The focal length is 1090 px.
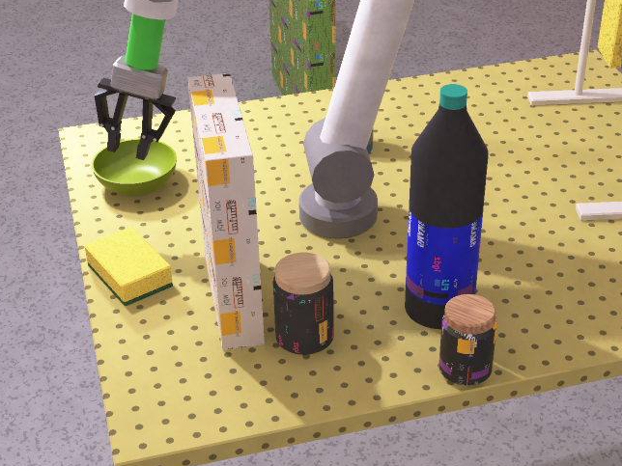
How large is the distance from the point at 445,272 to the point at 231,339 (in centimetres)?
27.1

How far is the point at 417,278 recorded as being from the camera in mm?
1328

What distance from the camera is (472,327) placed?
121.8 centimetres

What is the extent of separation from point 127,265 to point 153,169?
10.90 inches

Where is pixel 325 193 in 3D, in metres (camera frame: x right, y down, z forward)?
(0.020, -0.053, 1.475)

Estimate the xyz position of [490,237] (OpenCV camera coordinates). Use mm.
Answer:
(248, 7, 1510)

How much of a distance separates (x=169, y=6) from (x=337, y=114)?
0.854 ft

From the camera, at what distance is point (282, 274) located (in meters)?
1.27

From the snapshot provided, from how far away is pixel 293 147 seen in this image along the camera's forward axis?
5.623ft

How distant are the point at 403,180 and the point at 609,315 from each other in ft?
1.29

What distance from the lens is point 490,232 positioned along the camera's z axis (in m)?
1.52

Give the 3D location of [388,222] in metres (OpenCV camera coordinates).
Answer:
(0.110, -0.015, 1.545)

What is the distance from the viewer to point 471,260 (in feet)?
4.30

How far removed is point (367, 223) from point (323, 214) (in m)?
0.06

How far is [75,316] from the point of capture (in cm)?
273.3

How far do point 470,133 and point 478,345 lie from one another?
0.24 meters

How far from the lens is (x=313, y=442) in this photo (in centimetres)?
237.4

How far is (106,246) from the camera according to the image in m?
1.45
